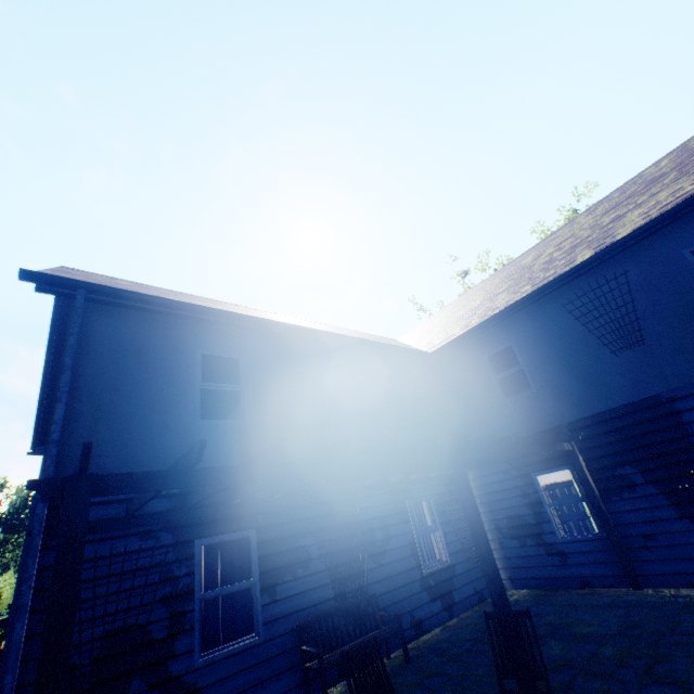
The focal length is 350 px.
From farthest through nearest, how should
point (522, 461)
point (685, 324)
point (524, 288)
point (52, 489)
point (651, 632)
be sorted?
point (524, 288) > point (522, 461) > point (685, 324) > point (651, 632) > point (52, 489)

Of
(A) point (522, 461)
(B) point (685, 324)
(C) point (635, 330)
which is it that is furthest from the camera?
(A) point (522, 461)

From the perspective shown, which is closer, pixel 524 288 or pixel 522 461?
pixel 522 461

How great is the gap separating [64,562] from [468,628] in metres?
7.71

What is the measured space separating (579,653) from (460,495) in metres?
2.85

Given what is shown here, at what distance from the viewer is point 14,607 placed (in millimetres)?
4156

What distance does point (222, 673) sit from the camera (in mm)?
5027

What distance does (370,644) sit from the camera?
13.0 feet

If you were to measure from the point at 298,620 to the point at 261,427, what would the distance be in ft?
11.2

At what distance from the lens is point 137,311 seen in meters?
6.77

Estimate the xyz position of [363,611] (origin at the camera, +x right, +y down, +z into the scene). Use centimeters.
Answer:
(32, 508, 667)

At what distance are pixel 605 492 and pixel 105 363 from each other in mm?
10675

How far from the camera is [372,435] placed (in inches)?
354

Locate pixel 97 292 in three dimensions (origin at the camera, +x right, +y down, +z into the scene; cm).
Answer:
(-441, -97, 612)

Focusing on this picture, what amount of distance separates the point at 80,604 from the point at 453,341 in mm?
10186

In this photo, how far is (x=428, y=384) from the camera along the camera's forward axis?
11609 millimetres

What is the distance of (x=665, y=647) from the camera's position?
4.77 m

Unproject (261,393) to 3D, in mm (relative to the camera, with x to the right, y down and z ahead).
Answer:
(-1865, 1010, 7602)

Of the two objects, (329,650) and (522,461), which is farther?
(522,461)

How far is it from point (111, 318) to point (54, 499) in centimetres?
480

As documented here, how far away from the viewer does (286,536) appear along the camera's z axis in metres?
6.49

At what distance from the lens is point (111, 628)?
4570 mm

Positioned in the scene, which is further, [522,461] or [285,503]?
[522,461]
